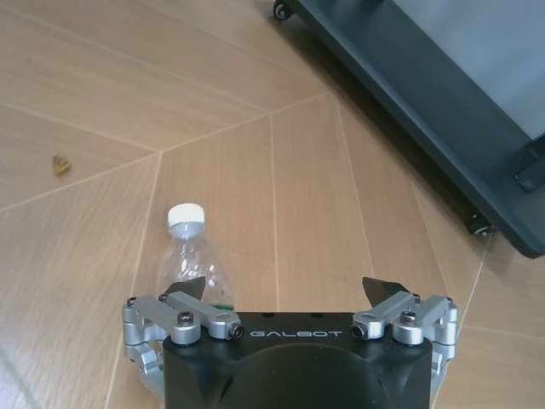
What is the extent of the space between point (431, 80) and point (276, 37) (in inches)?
12.71

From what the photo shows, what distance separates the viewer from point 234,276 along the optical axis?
1.098ft

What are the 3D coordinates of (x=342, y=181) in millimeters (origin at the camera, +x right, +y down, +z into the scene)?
(110, -38, 497)

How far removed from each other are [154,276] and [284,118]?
1.051ft

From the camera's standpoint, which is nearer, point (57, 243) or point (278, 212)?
point (57, 243)

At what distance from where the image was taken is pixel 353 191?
1.635 ft

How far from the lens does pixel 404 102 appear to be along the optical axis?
55.1cm

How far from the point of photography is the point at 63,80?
35.9 centimetres

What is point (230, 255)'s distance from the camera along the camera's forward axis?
1.133ft

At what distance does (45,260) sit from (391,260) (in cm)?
39.9

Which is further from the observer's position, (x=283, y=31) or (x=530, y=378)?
(x=283, y=31)

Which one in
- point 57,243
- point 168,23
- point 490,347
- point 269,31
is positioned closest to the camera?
point 57,243

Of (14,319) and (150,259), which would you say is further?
(150,259)

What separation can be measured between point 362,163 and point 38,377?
0.485 m

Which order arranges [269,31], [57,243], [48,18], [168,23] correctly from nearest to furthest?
[57,243] < [48,18] < [168,23] < [269,31]

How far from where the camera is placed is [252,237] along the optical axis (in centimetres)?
37.0

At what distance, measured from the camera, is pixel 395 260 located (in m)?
0.462

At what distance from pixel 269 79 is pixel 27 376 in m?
0.488

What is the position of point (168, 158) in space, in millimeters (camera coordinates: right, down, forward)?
(-112, -54, 371)

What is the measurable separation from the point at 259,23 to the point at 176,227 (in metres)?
0.513

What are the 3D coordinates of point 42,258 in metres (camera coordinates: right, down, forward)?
(-0.181, 0.041, 0.264)

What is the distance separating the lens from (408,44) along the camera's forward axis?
0.726 metres

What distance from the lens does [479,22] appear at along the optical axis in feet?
2.626
